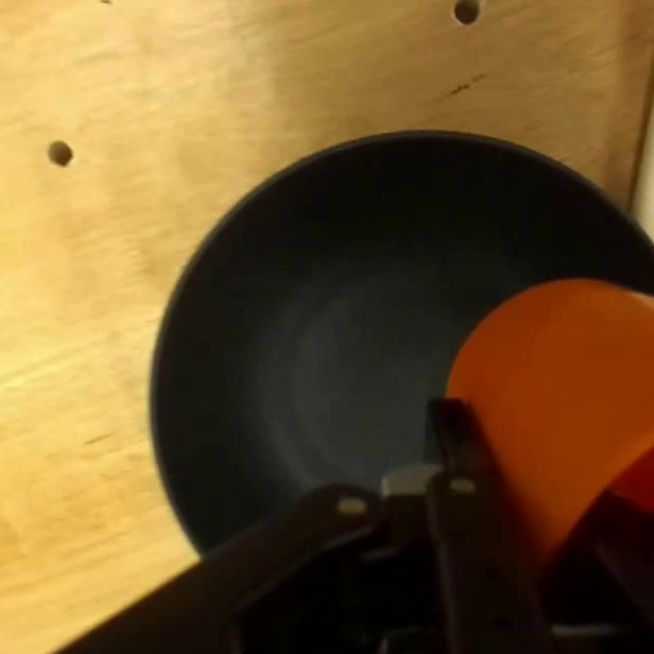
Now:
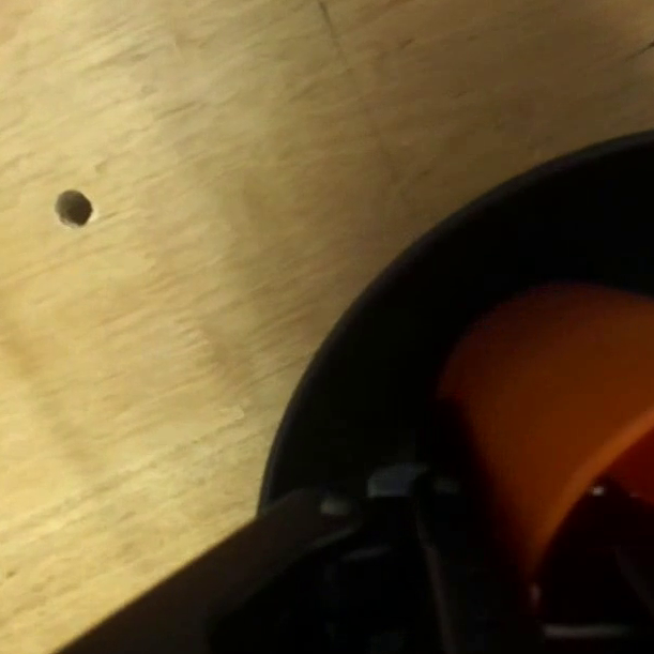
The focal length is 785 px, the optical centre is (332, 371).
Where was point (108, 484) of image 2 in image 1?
[61, 353]
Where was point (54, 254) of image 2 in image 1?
[42, 184]
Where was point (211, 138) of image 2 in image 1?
[160, 117]
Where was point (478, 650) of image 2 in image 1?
on the gripper
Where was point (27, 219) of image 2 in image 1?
[26, 158]
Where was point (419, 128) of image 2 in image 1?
[300, 128]
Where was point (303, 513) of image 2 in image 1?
on the gripper
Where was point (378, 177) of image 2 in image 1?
[270, 157]
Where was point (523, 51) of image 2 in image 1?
[372, 85]
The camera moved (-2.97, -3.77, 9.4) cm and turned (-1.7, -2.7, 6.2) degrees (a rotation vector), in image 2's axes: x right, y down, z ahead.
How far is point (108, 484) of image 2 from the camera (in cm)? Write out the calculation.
Same point in image 1: (61, 353)
Lens distortion: small
With the camera's turn undone = (61, 353) rotated by (1.7, 2.7, -6.2) degrees = (100, 357)
Shift in y = 357 - 484 = -127 px
Pixels from centre = 357 - 371 = -14 px
Depth = (focal length * move down - pixels from centre * move ahead) / shift = (785 * (-3.77) - (-14) * 9.4) / (-127) = (-2959.45 - (-131.6)) / (-127) = -2827.85 / (-127) = 22.3 cm
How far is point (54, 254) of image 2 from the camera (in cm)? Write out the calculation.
Same point in image 1: (42, 184)
Lens distortion: small
With the camera's turn undone = (42, 184) rotated by (1.7, 2.7, -6.2) degrees = (62, 193)
Shift in y = 193 - 254 = -61 px
Pixels from centre = 193 - 371 = -178 px
Depth = (focal length * move down - pixels from centre * move ahead) / shift = (785 * (-3.77) - (-178) * 9.4) / (-61) = (-2959.45 - (-1673.2)) / (-61) = -1286.25 / (-61) = 21.1 cm
